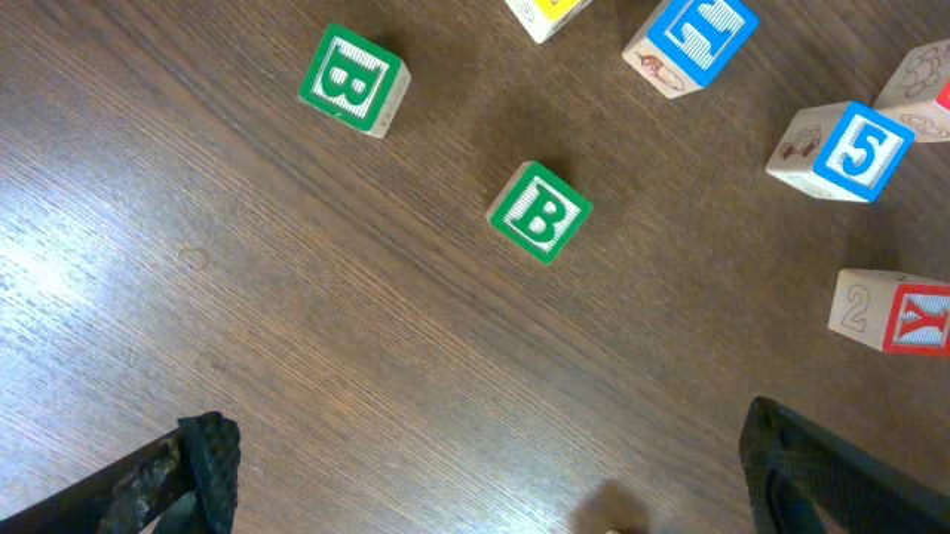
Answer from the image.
Give the fingertip-relative position of the pale block at [912, 103], gripper frame. Round it. Tell me briefly.
I'd say 17 centimetres right, 5 centimetres up and 13 centimetres forward.
